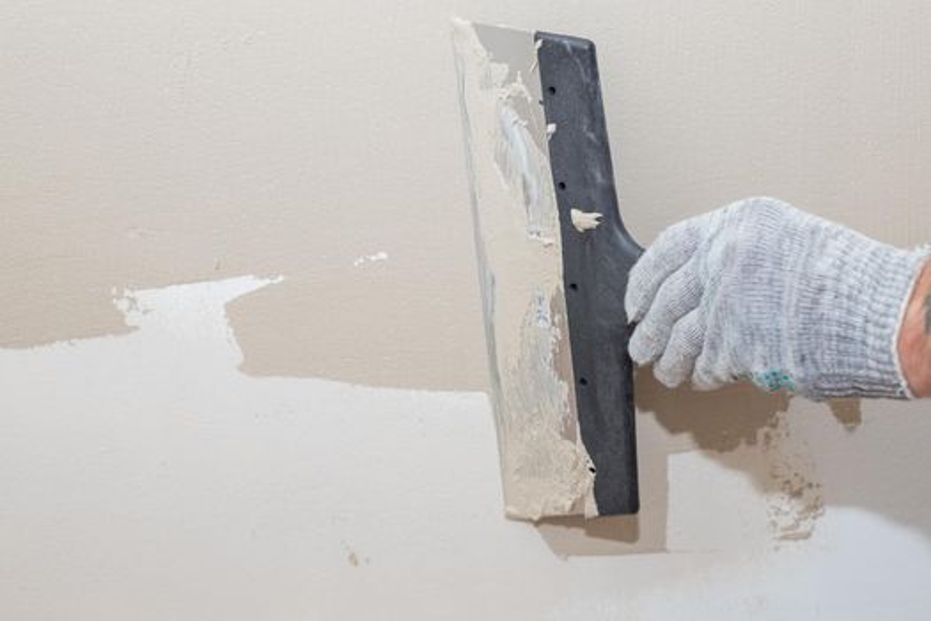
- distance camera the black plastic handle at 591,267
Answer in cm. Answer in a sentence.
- In this image, the depth of the black plastic handle at 591,267 is roughly 75.0 centimeters.
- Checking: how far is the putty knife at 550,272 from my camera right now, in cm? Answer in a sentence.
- The putty knife at 550,272 is at a depth of 75.8 centimeters.
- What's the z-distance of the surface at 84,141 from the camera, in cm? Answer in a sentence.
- The camera is separated from the surface at 84,141 by 77.1 centimeters.
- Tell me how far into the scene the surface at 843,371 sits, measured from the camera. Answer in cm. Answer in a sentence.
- From the lens, the surface at 843,371 is about 67.1 centimeters away.
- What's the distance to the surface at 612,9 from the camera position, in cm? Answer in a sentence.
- From where the picture was taken, the surface at 612,9 is about 75.4 centimeters away.
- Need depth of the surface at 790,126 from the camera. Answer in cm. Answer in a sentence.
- The range from the camera to the surface at 790,126 is 76.7 centimeters.
